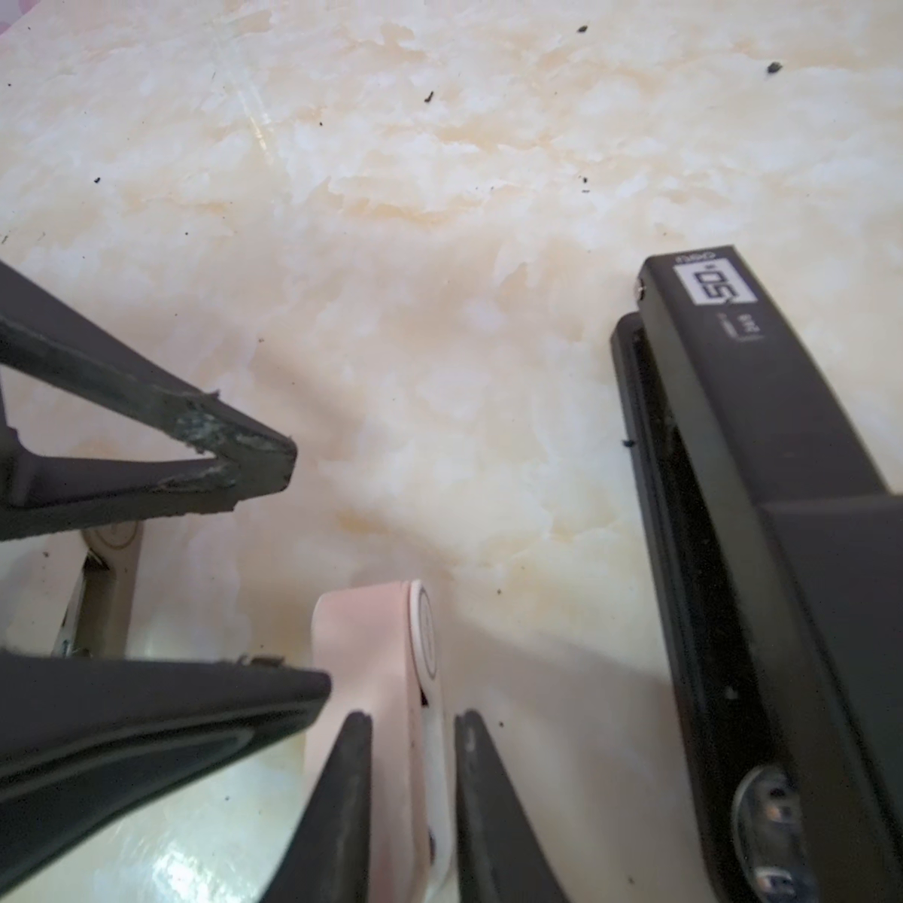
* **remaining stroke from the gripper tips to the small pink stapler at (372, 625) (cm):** 2.6
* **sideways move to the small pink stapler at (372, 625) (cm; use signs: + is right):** -0.8
